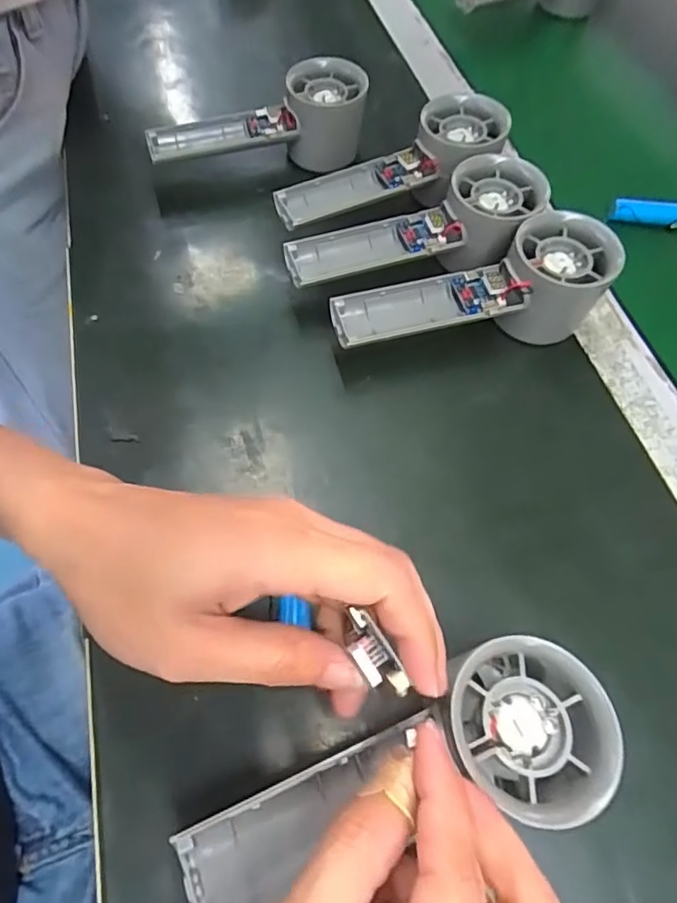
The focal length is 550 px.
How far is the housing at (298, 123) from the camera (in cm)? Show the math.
Opposite edges: (146, 131), (358, 144)
True size ~ 15.7 cm
Apparent size = sqrt((358 - 146)**2 + (144 - 131)**2) = 212 px
Distance from the camera = focal length * true size / apparent size = 550 * 15.7 / 212 = 40.7 cm
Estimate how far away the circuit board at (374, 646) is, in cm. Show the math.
Opposite edges: (348, 607), (402, 697)
True size ~ 3.6 cm
Apparent size = sqrt((402 - 348)**2 + (697 - 607)**2) = 105 px
Distance from the camera = focal length * true size / apparent size = 550 * 3.6 / 105 = 18.9 cm
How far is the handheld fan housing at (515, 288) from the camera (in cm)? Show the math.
Opposite edges: (341, 346), (615, 232)
True size ~ 17.3 cm
Apparent size = sqrt((615 - 341)**2 + (346 - 232)**2) = 297 px
Distance from the camera = focal length * true size / apparent size = 550 * 17.3 / 297 = 32.0 cm
